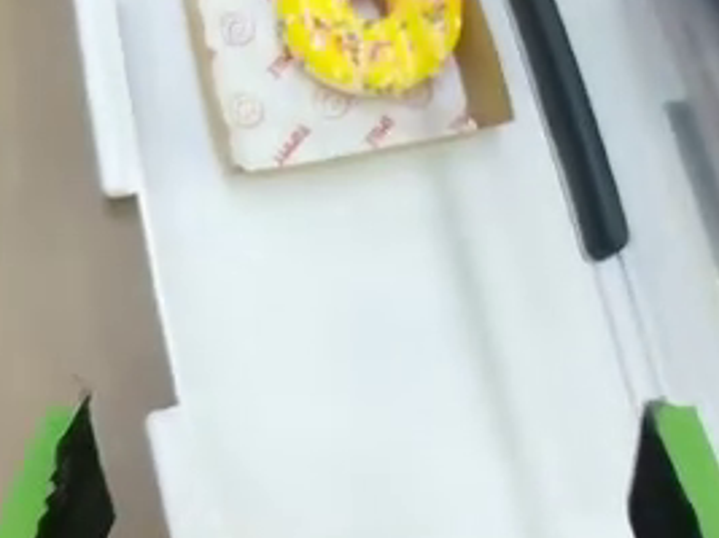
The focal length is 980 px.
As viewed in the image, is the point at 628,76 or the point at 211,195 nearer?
the point at 211,195

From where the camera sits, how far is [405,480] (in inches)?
17.53

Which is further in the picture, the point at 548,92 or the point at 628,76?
the point at 628,76

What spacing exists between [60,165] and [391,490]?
21.9 centimetres

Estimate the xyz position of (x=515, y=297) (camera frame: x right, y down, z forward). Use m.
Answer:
(0.077, 0.015, 0.476)

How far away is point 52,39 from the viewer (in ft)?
1.518

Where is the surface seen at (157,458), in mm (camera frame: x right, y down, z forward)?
(-86, 83, 408)

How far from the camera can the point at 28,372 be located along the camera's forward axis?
42.7cm

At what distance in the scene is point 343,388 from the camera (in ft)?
1.473

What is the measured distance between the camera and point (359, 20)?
1.502ft

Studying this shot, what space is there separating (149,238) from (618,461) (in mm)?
250

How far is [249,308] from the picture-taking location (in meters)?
0.448

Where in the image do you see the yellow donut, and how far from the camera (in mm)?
[364, 6], 474 mm

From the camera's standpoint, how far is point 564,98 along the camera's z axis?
28.5 cm

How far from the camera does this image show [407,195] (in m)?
0.477

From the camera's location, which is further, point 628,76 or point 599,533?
point 628,76

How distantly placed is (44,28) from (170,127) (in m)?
0.087

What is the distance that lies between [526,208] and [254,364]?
15.8 cm
